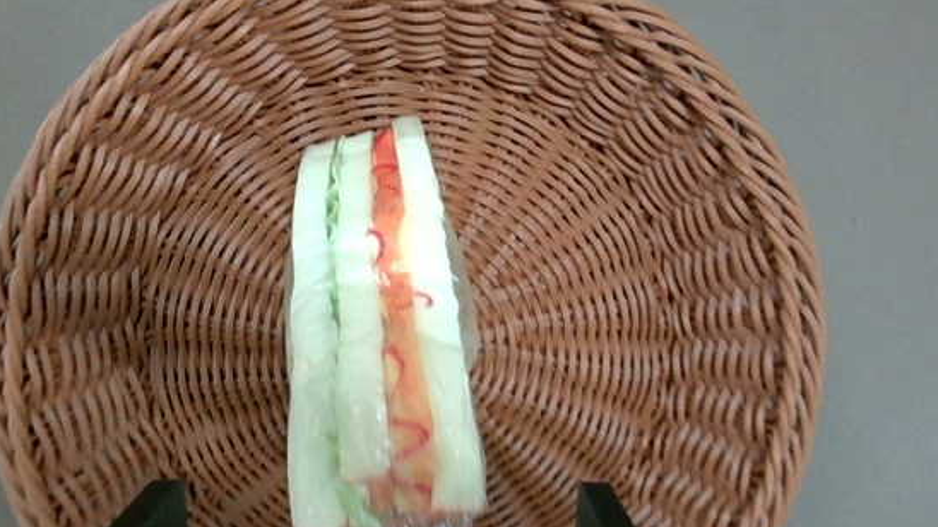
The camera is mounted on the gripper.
jaw tips to the sandwich forward along the gripper's pointing direction (millimeters): 24
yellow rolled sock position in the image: Can't see any yellow rolled sock
